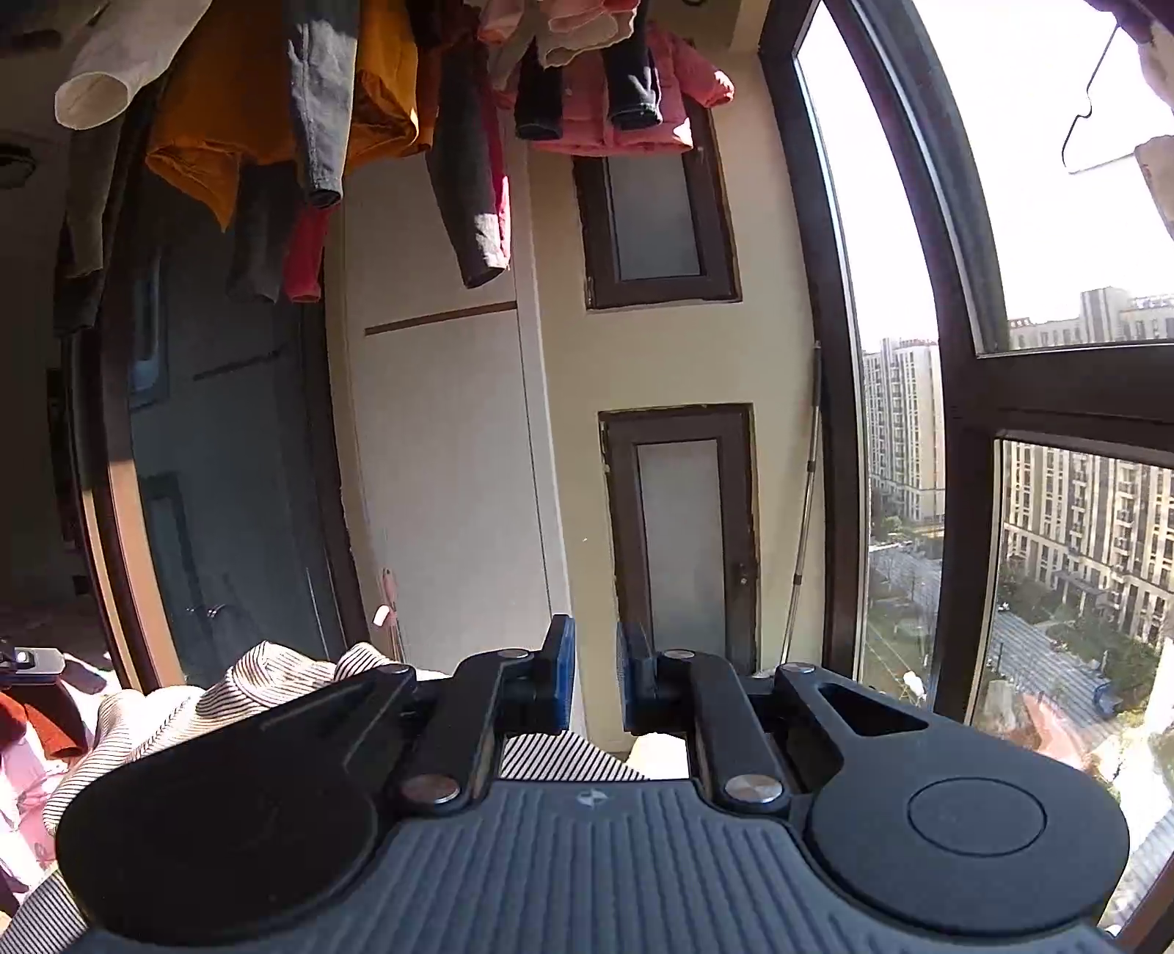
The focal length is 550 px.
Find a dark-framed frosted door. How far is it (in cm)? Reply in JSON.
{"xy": [679, 529], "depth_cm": 160.4}
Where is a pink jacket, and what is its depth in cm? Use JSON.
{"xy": [590, 108], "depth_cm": 109.2}
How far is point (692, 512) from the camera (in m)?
1.59
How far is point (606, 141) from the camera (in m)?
1.17
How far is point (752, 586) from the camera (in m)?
1.58
